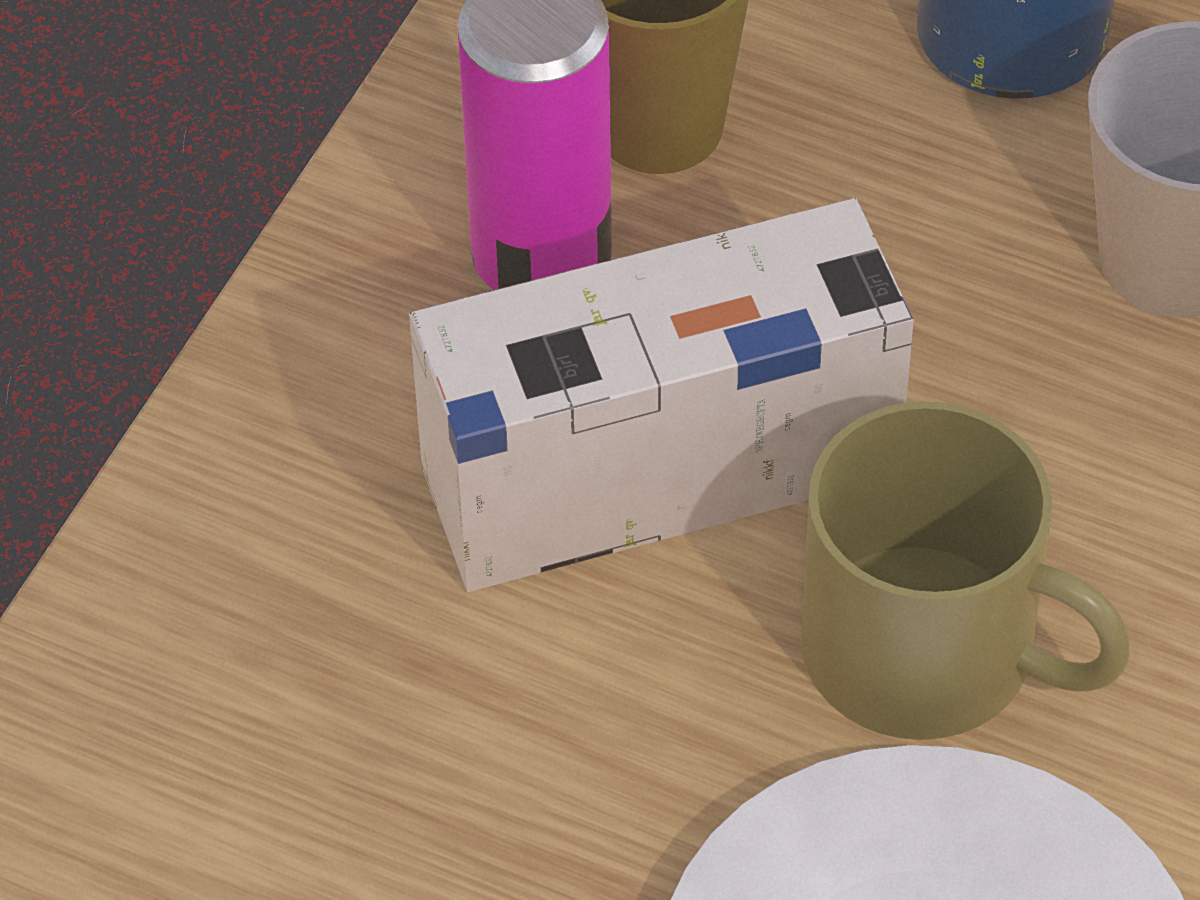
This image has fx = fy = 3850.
- the box near x=652, y=390 long side: 0.18 m.
